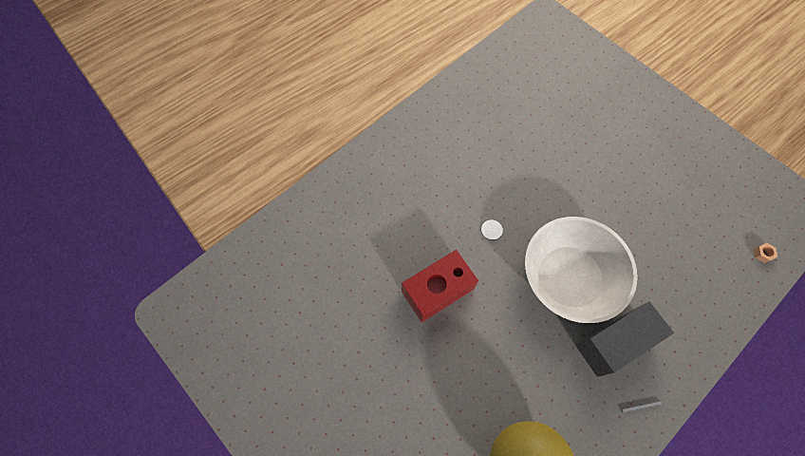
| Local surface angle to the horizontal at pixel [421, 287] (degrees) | 0 |
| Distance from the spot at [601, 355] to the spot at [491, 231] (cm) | 15.3 |
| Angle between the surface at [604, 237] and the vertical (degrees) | 27 |
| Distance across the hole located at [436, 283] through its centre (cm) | 1.8 |
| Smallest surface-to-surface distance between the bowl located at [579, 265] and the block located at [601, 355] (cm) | 0.4 |
